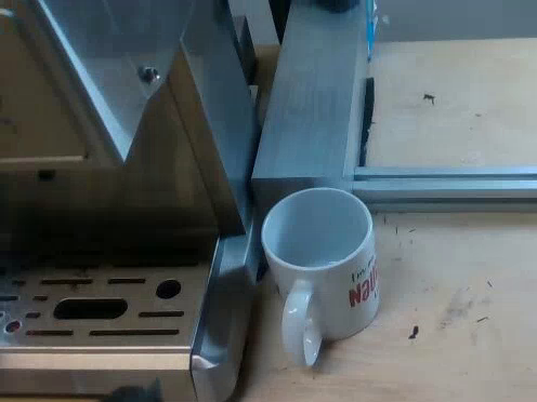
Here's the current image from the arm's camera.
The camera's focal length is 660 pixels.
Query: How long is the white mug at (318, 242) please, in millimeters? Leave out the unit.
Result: 120
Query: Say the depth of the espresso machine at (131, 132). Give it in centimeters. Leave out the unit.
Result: 35.2
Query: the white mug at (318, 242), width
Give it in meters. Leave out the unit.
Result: 0.075
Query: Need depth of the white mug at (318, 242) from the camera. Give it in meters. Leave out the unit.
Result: 0.536
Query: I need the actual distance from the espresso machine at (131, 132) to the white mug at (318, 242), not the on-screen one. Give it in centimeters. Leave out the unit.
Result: 21.0
